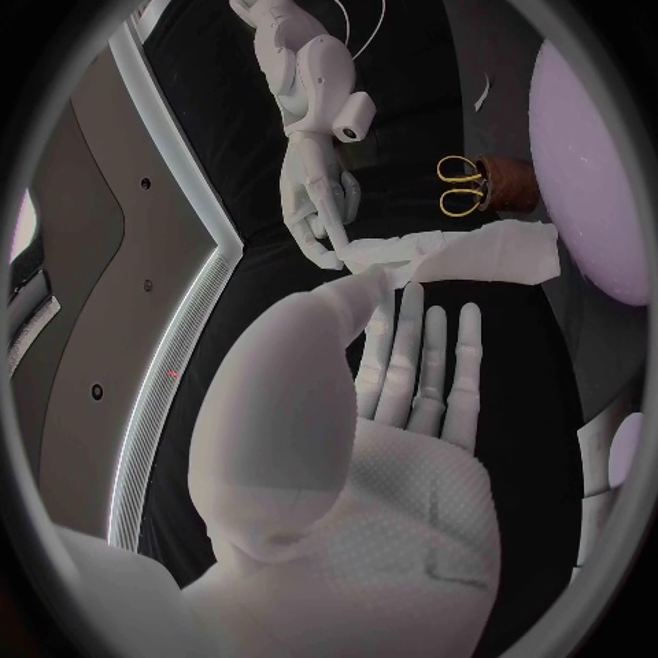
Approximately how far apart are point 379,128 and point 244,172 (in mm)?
954

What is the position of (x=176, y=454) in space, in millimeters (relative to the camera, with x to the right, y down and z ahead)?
(-867, 556, 736)

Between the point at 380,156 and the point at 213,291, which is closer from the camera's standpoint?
the point at 380,156

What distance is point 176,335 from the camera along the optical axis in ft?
3.31

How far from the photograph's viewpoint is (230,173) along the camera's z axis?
1.11 metres

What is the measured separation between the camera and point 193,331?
1.12 m

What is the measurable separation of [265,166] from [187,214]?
25.49 inches

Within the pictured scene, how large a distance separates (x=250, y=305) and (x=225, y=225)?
0.77 meters

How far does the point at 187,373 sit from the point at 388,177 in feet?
5.46

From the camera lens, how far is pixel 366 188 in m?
1.07

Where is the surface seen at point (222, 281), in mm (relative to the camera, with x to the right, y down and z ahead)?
(-881, -319, 1342)

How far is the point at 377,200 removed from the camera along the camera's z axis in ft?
3.23

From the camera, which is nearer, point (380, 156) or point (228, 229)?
point (380, 156)

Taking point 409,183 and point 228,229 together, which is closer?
point 409,183

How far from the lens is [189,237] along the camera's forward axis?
42.41 inches

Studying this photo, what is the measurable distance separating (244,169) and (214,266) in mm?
645

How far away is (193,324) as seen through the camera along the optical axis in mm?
1126

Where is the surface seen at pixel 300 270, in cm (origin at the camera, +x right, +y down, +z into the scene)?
(-17.0, -27.0, 101.5)

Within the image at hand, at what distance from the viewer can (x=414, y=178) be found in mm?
924

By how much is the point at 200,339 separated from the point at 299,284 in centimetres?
82.2

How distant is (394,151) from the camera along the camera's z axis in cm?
85.3
